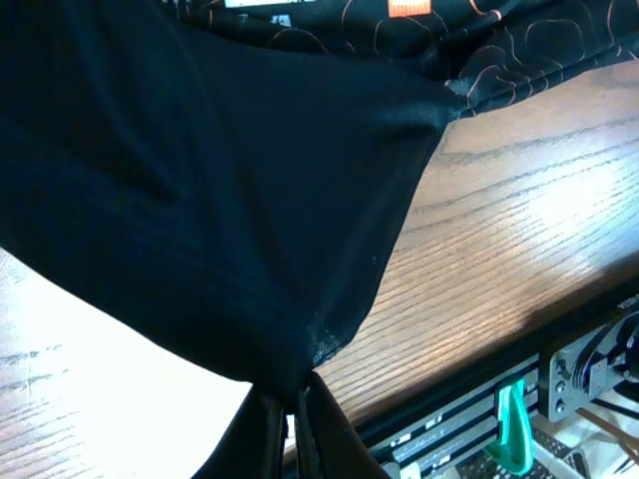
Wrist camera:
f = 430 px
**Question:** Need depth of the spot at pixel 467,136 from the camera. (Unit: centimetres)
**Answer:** 26.1 centimetres

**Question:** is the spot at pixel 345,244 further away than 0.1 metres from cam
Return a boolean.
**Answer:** true

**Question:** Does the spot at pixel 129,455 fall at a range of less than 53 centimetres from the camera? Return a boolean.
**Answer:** true

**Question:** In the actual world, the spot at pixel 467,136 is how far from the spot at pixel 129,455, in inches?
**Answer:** 10.2 inches

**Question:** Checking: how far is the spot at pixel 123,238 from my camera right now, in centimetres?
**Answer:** 17.1 centimetres

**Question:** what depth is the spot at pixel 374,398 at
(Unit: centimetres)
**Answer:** 28.8 centimetres

